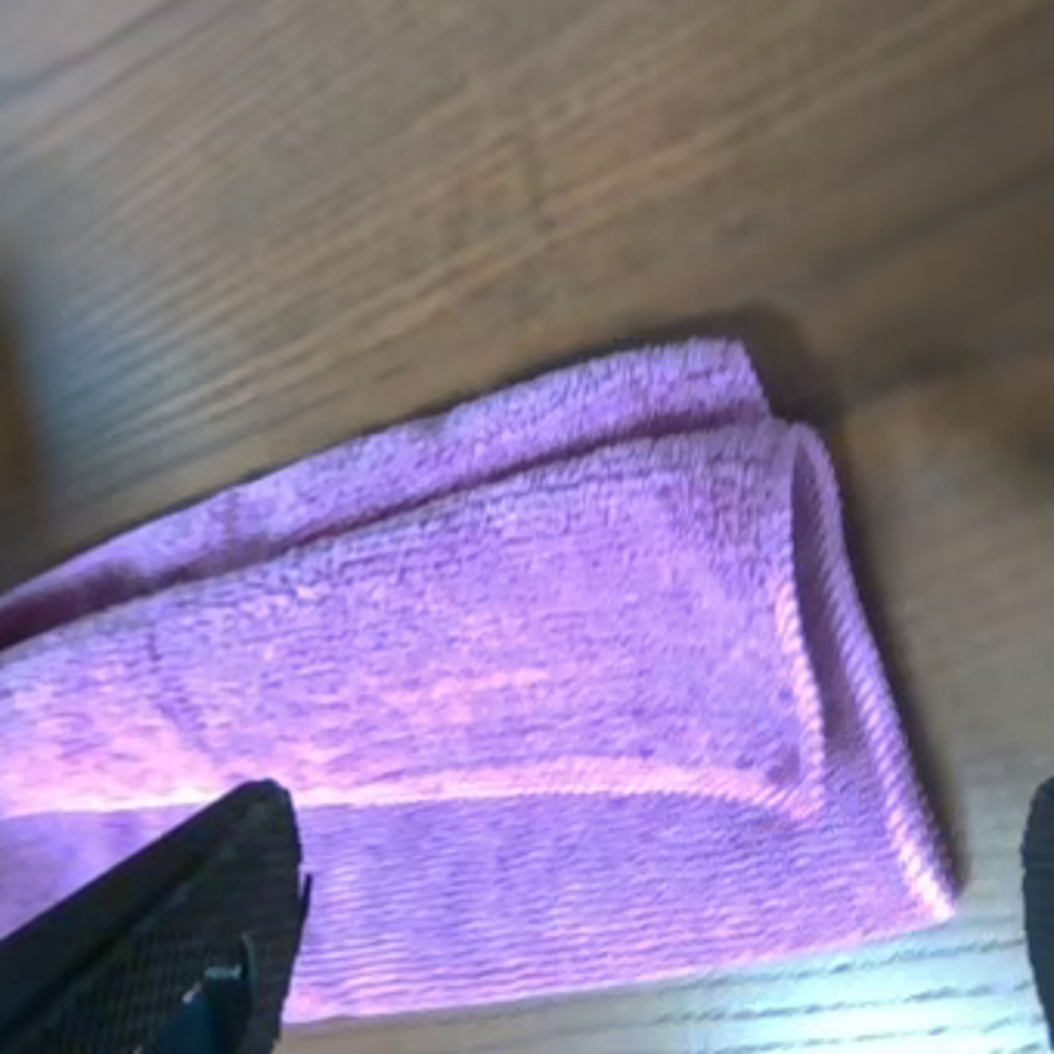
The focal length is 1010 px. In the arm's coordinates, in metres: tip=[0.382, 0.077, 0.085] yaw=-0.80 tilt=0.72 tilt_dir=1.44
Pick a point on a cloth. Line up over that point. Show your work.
Cloth: at (503, 624)
Going straight down, the gripper lands at: (889, 752)
Offset right in the image: about -0.071 m
Offset up in the image: about 0.020 m
Image right, in the arm's axes = (cos(yaw), sin(yaw)) = (cos(-0.80), sin(-0.80)) = (0.697, -0.717)
Image up, in the arm's axes = (-sin(yaw), cos(yaw)) = (0.717, 0.697)
Move = offset right * image right + offset up * image up = -0.071 * (0.697, -0.717) + 0.020 * (0.717, 0.697) = (-0.035, 0.065) m
New position = tip + move = (0.382, 0.077) + (-0.035, 0.065) = (0.347, 0.142) m
Distance to move = sqrt((-0.035)^2 + 0.065^2) = 0.074 m
Lined up before the move (within 0.02 m)? 0.074 >= 0.02, so no
